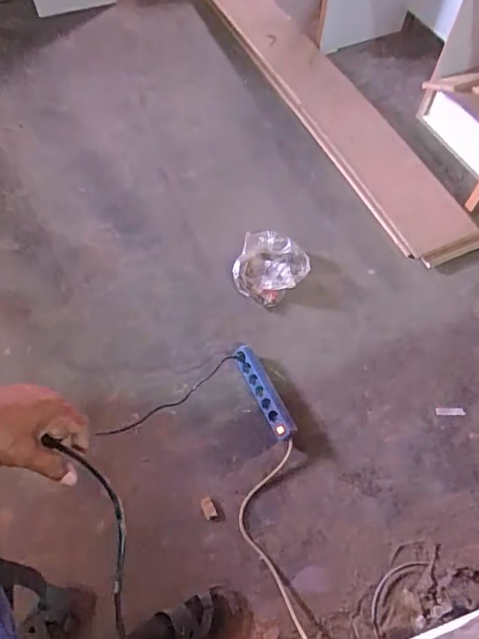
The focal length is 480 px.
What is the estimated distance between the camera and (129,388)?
1.49 meters

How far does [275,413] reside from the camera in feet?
4.54

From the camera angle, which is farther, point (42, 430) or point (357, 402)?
point (357, 402)

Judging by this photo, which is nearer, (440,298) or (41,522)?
(41,522)

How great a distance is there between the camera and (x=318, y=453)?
1.36 metres

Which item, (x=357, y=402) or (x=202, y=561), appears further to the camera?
(x=357, y=402)

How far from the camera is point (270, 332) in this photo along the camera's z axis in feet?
5.11

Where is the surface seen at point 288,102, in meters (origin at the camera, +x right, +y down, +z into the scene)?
(0.224, -0.994, 2.184)

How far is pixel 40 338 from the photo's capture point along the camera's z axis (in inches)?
63.50

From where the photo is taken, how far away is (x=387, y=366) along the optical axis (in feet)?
4.93

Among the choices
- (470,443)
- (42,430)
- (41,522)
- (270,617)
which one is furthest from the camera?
(470,443)

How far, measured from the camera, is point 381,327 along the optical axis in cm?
158.0

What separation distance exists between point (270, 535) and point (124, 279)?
935 millimetres

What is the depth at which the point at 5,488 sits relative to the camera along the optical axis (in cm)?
128.7

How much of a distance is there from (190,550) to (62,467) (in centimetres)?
88.0

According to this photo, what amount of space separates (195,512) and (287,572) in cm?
28.1

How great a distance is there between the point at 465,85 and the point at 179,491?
1.78 m

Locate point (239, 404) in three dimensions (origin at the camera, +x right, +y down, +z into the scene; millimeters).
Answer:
(-1, 250, 1406)

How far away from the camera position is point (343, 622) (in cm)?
115.2

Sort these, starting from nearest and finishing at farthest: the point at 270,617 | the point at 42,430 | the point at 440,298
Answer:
the point at 42,430
the point at 270,617
the point at 440,298

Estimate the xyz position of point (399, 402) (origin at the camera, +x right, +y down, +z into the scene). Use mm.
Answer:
(483, 249, 1441)

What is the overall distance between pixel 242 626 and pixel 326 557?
261 millimetres

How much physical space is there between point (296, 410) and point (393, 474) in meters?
0.32
